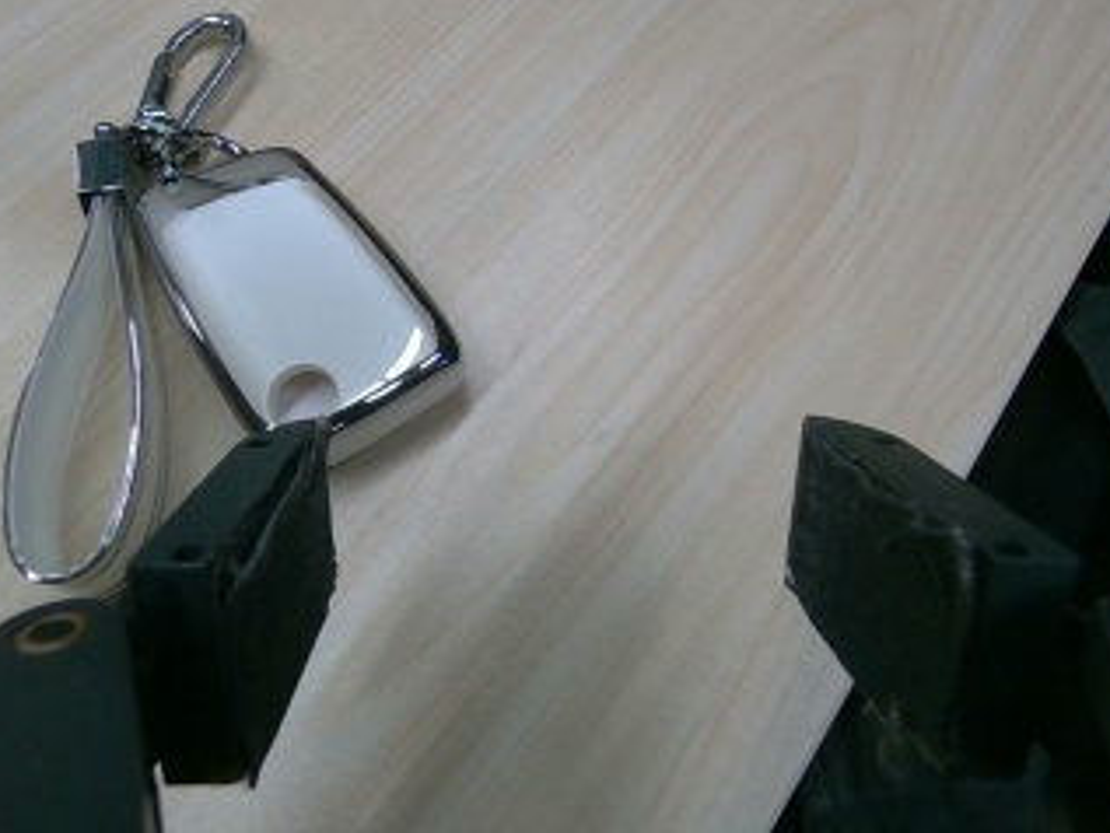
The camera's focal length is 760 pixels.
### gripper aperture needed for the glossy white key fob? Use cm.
4 cm

